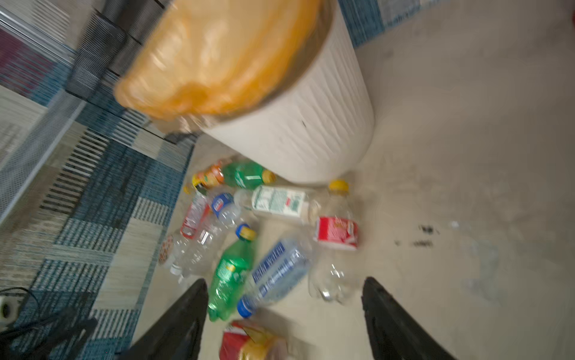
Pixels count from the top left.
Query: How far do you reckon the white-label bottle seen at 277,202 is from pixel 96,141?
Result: 67.3 cm.
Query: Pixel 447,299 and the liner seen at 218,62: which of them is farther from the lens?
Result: Pixel 447,299.
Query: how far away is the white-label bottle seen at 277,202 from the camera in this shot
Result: 34.8 cm.
